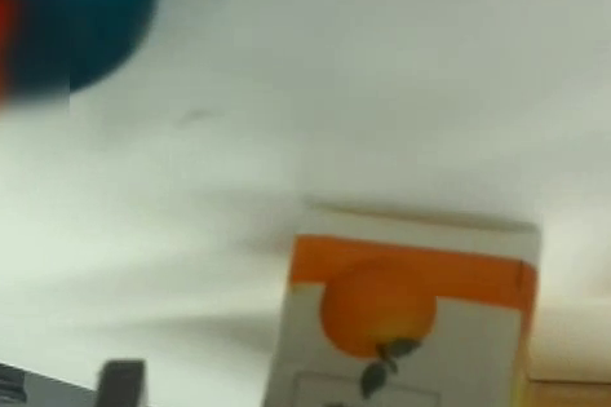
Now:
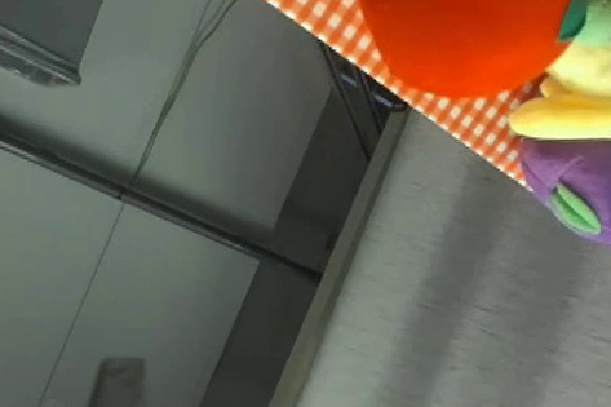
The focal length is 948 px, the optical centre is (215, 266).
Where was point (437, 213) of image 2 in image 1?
out of view
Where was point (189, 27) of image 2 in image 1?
hidden
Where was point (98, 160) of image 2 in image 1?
out of view
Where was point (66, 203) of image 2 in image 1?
out of view
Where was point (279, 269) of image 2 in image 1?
out of view
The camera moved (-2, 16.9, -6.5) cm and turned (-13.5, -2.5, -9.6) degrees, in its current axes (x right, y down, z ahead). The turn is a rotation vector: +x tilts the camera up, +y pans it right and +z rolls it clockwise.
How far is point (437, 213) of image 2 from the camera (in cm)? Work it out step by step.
Match in image 1: out of view, so can't triangulate
Estimated depth ≈ 158.9 cm
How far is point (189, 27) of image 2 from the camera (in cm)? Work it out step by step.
Match in image 1: hidden, so can't triangulate
Estimated depth ≈ 280.5 cm
